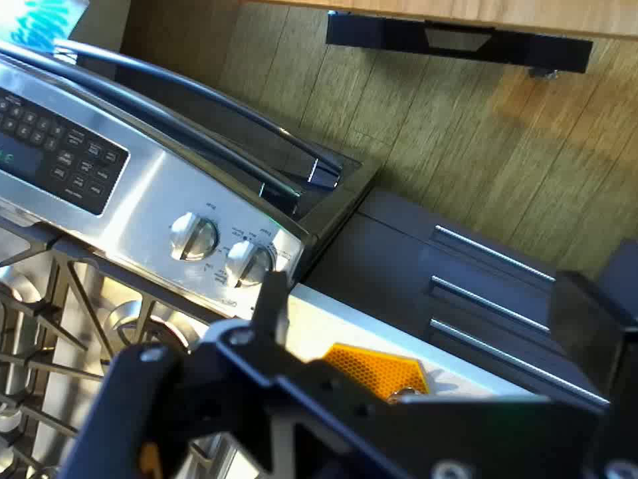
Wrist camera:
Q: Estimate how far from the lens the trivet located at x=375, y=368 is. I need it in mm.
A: 562
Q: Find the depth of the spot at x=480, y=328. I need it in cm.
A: 68
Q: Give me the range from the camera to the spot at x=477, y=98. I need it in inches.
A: 55
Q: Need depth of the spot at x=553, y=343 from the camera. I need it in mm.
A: 716
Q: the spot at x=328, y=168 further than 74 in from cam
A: No
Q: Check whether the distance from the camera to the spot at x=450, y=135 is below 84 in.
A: Yes
